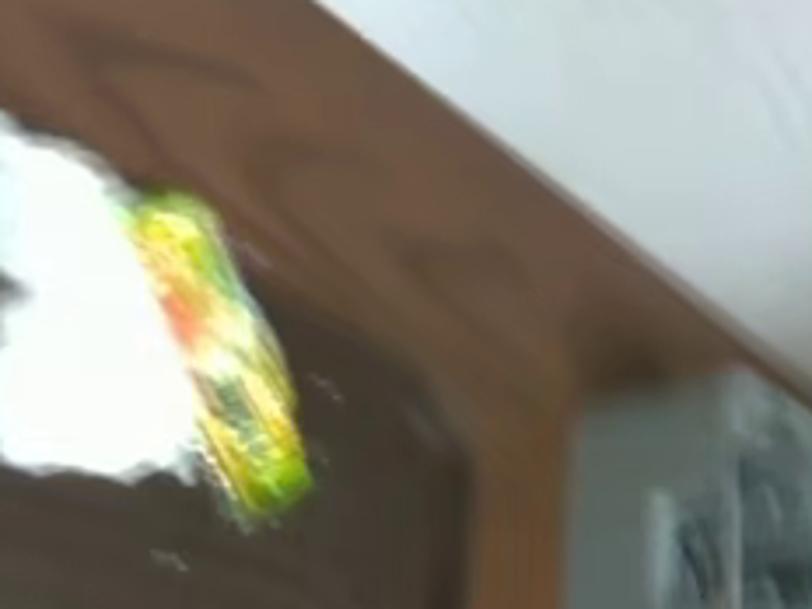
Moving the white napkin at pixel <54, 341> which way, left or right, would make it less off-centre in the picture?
right
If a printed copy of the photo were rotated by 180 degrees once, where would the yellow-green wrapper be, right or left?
right
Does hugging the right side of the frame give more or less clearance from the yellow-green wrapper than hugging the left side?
more
